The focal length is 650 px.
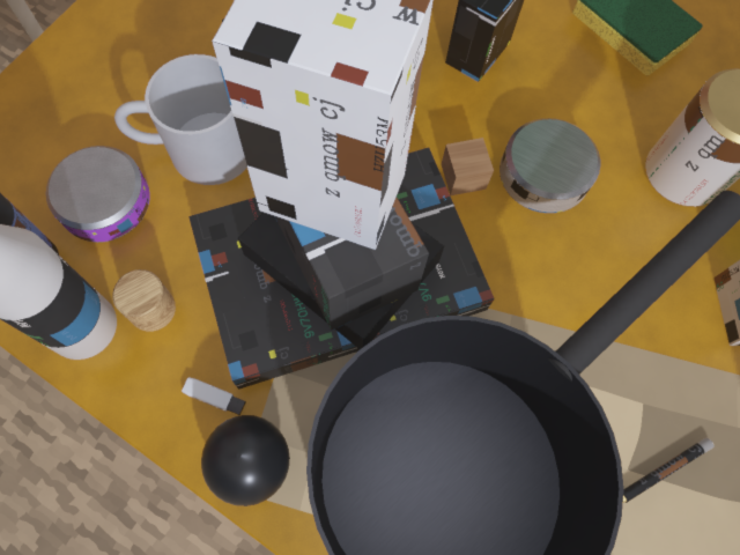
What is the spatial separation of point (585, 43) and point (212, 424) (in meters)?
0.529

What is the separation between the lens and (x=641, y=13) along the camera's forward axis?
664 mm

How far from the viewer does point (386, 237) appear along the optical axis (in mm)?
439

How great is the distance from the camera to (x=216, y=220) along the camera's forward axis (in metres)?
0.562

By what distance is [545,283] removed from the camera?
58.5 centimetres

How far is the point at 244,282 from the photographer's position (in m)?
0.542

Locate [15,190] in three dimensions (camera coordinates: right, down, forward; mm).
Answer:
(-336, -83, 601)

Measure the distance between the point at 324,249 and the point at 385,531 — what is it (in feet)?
0.753

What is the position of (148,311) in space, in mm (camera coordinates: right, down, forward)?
(-179, 28, 517)

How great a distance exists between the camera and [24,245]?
0.412 meters

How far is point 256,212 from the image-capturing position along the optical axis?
566 mm

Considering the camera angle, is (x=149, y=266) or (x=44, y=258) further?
(x=149, y=266)

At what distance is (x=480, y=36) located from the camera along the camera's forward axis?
60.7cm

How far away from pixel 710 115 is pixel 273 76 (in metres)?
0.388

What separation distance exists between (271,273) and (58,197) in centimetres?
20.6

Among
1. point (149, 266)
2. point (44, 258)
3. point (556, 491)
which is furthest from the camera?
point (149, 266)

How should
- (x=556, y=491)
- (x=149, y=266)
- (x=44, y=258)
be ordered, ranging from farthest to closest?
(x=149, y=266) → (x=556, y=491) → (x=44, y=258)

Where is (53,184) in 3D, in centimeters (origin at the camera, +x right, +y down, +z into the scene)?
(-28.1, -8.3, 56.5)

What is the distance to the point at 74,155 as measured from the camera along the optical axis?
57.6 centimetres

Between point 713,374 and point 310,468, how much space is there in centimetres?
36.3

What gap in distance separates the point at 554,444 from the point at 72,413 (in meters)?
0.903

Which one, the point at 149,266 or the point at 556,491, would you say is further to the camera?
the point at 149,266
